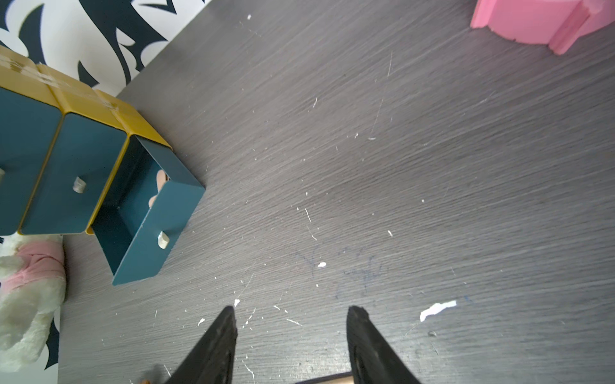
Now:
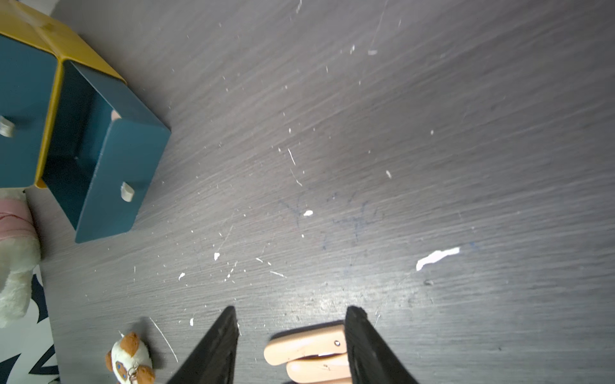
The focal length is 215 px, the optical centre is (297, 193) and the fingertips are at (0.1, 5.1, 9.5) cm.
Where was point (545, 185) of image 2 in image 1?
[519, 247]
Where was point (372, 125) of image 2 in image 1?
[374, 193]
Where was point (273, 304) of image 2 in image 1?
[288, 353]
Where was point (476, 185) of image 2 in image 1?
[463, 245]
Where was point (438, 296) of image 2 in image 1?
[442, 347]
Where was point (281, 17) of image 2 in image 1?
[301, 110]
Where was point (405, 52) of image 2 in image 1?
[397, 140]
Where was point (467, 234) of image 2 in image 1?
[461, 289]
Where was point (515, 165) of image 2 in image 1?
[492, 230]
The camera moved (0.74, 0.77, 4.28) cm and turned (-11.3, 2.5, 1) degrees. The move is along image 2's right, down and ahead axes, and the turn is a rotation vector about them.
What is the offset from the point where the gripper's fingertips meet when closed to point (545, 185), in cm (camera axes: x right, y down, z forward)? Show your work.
Same point in image 1: (519, 247)
Lens distortion: small
Without the rotation = (519, 247) rotated by (11.3, -2.5, -1) degrees = (495, 199)
Parallax in x = 495 - 545 = -50 px
Pixels from centre = 495 - 297 = 198 px
Depth = (focal length × move right - pixels from centre × move ahead) / parallax = (215 × 0.74 - 198 × 4.28) / (-50) = (159.1 - 847.44) / (-50) = -688.34 / (-50) = 13.8 cm
Right of the camera = (x - centre x) × depth / focal length = (545 - 297) × 13.8 / 215 = 15.9 cm
Down from the camera = (y - centre y) × depth / focal length = (185 - 193) × 13.8 / 215 = -0.5 cm
Offset = (right, down, depth) - fingertips = (15.9, -0.5, 13.8) - (0.1, 5.1, 9.5) = (15.8, -5.6, 4.3) cm
Between the fingers? no
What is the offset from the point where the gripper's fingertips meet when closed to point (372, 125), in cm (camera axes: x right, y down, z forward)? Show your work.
Same point in image 1: (374, 193)
Lens distortion: small, but non-square pixels can throw off triangulation
Depth ≈ 18.6 cm
Right of the camera ≈ 6.5 cm
Down from the camera ≈ -5.5 cm
Offset = (right, down, depth) - fingertips = (6.5, -5.5, 18.6) - (0.1, 5.1, 9.5) = (6.4, -10.6, 9.1) cm
Between the fingers? no
